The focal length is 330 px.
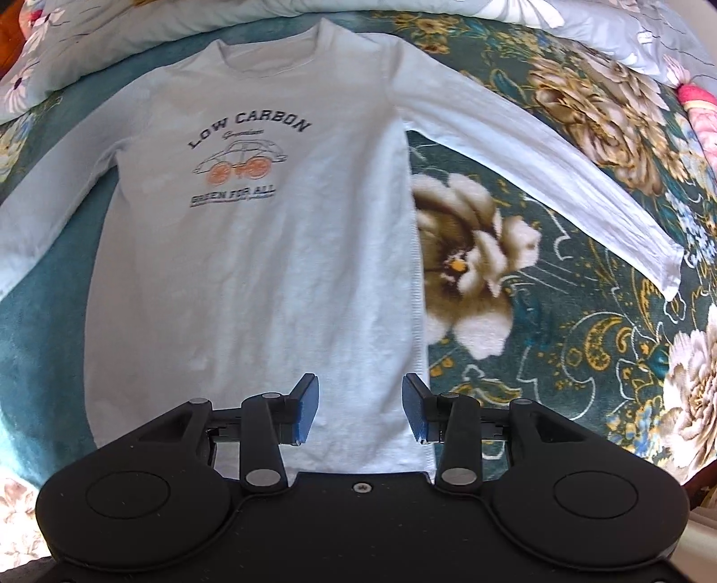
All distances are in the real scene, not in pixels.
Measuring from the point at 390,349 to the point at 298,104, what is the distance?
259 millimetres

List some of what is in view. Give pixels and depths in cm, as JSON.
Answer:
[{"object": "pale blue long-sleeved shirt", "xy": [269, 251], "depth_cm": 26.5}, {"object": "bed", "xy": [538, 341], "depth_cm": 25.7}]

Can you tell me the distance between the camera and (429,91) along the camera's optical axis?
305 millimetres

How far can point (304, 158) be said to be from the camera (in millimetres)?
284

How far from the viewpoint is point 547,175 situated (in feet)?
0.943

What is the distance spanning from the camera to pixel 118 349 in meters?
0.242

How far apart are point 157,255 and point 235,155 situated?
0.391 feet

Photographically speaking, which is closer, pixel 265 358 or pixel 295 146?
pixel 265 358

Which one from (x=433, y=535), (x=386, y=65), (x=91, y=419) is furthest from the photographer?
(x=386, y=65)

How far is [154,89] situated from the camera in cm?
30.9

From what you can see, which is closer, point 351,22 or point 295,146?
point 295,146

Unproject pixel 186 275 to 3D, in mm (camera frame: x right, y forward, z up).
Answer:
(-154, 259, 23)

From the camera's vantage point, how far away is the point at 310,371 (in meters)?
0.248

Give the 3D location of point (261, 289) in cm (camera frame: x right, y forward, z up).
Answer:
(-8.2, 25.9, 1.0)

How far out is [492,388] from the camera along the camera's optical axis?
250mm

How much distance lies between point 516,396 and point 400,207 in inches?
7.30

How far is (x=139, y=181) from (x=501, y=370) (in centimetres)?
39.3

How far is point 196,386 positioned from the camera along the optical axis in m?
0.240
